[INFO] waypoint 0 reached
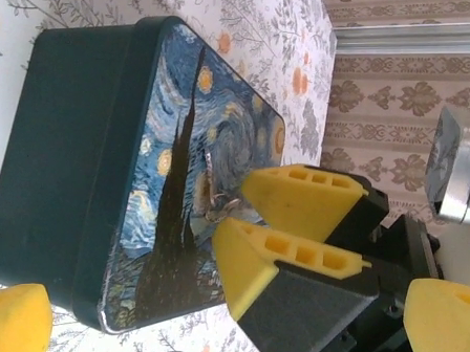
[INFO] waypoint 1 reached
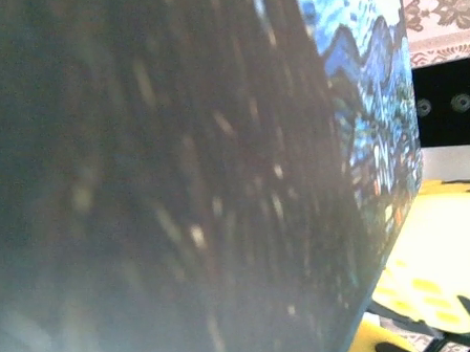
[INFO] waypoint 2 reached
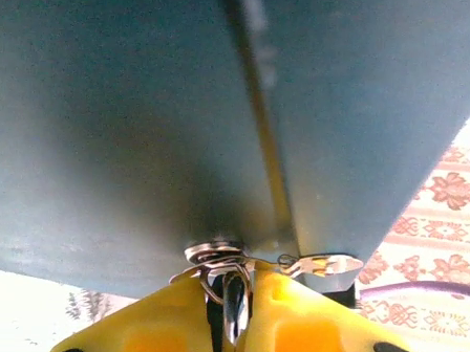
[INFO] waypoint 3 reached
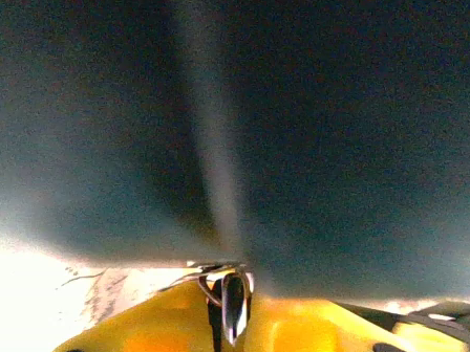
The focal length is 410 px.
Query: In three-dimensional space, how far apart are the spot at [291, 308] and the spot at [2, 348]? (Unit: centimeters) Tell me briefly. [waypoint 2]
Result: roughly 10.4 cm
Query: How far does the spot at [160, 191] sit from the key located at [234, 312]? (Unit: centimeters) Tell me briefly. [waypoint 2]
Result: Around 2.9 cm, point to point.
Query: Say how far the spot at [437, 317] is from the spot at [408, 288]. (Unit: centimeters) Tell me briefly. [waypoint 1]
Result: It's about 2.2 cm.
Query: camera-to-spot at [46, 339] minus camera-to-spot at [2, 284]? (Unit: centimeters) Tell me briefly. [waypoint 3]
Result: It's 2.2 cm deeper.
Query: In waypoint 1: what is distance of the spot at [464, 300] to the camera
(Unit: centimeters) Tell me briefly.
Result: Approximately 13.0 cm.
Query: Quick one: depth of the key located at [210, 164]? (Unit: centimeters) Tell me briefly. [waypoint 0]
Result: The key located at [210, 164] sits about 20.6 cm away.
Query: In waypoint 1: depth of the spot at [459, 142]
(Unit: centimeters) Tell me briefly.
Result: It's roughly 19.6 cm from the lens.
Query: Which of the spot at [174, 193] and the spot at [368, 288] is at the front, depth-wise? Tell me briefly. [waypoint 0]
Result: Pretty sure it's the spot at [368, 288].
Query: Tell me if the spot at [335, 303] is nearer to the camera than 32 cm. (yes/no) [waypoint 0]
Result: yes
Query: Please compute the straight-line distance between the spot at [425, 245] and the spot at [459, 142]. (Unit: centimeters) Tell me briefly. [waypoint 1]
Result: Somewhere around 8.9 cm.
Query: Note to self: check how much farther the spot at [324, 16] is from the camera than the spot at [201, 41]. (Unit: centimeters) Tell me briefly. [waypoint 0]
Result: The gap is 50.6 cm.
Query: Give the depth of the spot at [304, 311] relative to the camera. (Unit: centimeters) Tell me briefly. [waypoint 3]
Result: The spot at [304, 311] sits about 7.6 cm away.
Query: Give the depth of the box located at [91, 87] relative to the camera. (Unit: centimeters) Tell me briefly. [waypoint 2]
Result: It's roughly 4.3 cm from the lens.
